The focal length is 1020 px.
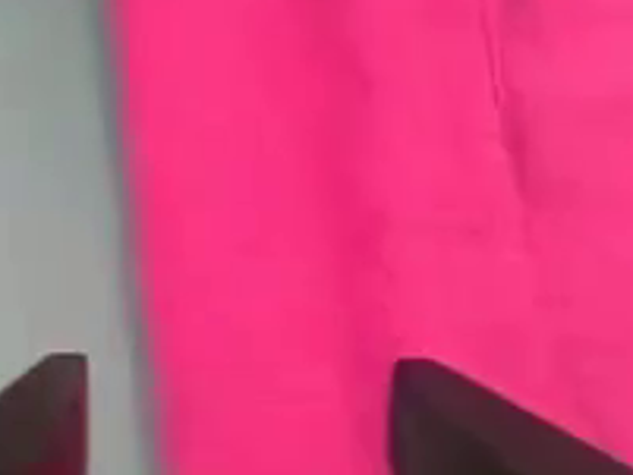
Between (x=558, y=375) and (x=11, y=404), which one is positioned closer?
(x=11, y=404)

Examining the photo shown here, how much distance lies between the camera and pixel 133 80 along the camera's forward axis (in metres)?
0.213

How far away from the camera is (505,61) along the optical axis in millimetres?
234

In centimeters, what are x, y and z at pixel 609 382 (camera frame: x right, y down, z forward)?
(5.3, 2.7, 20.1)

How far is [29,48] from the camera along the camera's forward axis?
21.3 cm

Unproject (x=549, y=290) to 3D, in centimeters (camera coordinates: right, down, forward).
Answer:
(4.4, 1.0, 20.8)

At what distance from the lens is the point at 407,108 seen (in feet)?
0.730

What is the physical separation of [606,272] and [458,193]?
3.2 cm

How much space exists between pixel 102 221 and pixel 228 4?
0.062 meters

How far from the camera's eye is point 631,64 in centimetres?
24.1

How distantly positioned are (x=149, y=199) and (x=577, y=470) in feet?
0.437

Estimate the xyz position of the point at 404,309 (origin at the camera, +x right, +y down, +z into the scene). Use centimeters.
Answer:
(1.6, 1.4, 20.0)

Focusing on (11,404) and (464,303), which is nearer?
(11,404)

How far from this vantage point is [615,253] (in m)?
0.215

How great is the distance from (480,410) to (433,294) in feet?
0.362

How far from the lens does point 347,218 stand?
0.207m

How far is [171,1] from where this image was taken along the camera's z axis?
0.225 meters

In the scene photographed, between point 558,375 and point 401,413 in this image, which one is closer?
point 401,413

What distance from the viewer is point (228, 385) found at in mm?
186

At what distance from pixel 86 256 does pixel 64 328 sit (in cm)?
1.6

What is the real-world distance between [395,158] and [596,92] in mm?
51
